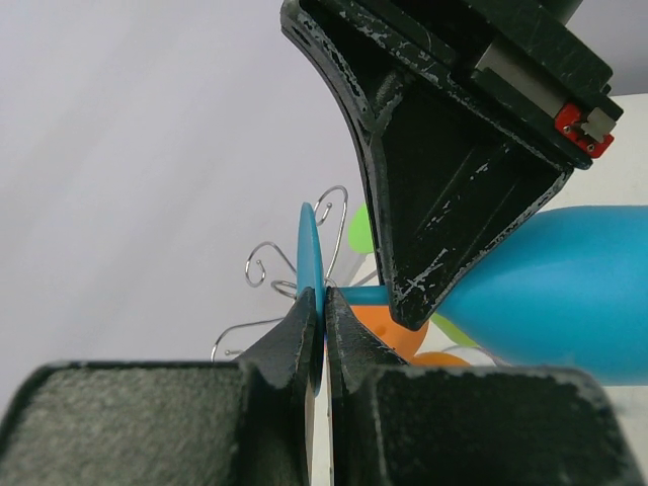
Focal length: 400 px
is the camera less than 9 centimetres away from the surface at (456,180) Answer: No
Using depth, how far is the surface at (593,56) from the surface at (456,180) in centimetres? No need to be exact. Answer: The segment joining the surface at (593,56) and the surface at (456,180) has a length of 5 centimetres.
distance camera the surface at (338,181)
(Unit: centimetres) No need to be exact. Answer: The range from the camera to the surface at (338,181) is 80 centimetres.
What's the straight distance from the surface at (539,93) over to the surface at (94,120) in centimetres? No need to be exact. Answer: The surface at (539,93) and the surface at (94,120) are 59 centimetres apart.
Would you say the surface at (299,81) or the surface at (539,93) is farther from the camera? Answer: Depth comparison of the surface at (299,81) and the surface at (539,93): the farther is the surface at (299,81).
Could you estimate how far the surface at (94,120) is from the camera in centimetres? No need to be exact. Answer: The camera is separated from the surface at (94,120) by 55 centimetres.
